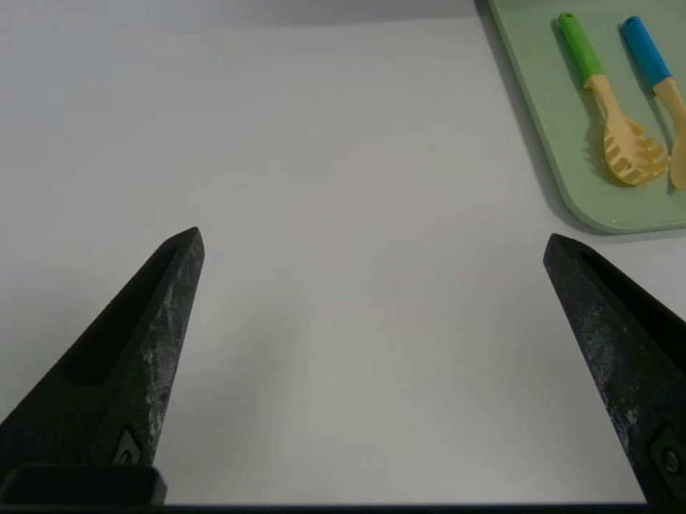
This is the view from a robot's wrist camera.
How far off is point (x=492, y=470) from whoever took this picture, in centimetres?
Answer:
24.7 centimetres
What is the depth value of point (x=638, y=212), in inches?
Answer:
12.4 inches
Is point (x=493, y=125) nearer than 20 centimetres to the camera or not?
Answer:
no
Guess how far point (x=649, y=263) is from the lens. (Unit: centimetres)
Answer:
30.1 centimetres
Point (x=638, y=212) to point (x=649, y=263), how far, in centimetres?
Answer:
3.8 centimetres
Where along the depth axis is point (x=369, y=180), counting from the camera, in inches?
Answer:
12.6 inches
